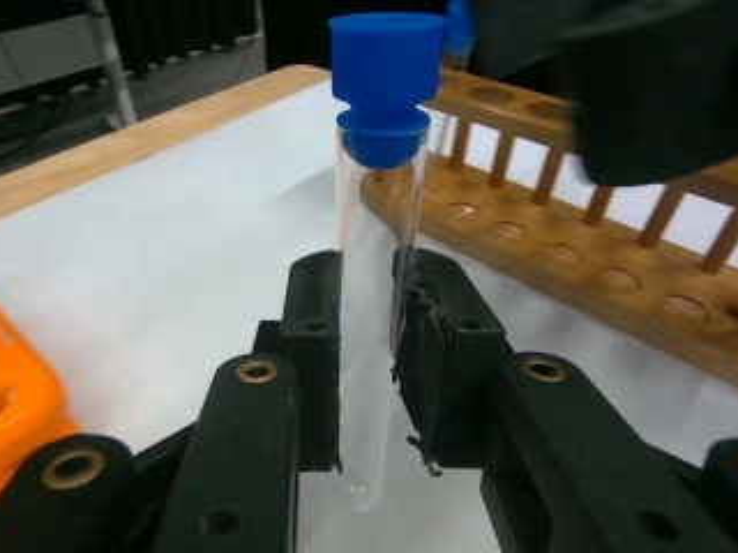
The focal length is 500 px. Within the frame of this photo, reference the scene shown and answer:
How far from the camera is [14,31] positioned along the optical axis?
1.317 meters

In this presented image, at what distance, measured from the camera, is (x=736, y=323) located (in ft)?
0.807

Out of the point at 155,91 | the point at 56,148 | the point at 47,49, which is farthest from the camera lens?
the point at 155,91

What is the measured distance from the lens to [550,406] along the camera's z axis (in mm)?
66

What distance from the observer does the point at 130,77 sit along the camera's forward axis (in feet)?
6.661

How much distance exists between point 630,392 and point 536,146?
0.222 metres

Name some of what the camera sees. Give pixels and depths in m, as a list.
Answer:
- blue cap [383,77]: 0.060 m
- wooden rack [628,277]: 0.266 m

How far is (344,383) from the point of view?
91 mm

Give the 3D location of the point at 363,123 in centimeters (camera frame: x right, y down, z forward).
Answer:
(-0.1, -2.0, 6.4)

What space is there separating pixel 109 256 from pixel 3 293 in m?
0.057

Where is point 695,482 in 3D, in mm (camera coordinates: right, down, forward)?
(40, 25, 65)

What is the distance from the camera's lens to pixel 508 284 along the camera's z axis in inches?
10.92

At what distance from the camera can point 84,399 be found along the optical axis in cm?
20.7

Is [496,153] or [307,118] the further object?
[307,118]

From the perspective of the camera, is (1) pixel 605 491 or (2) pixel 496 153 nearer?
(1) pixel 605 491

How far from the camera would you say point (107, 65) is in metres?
1.480

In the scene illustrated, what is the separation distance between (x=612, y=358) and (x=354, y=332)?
0.653 feet

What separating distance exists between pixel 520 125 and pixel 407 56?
0.633 ft
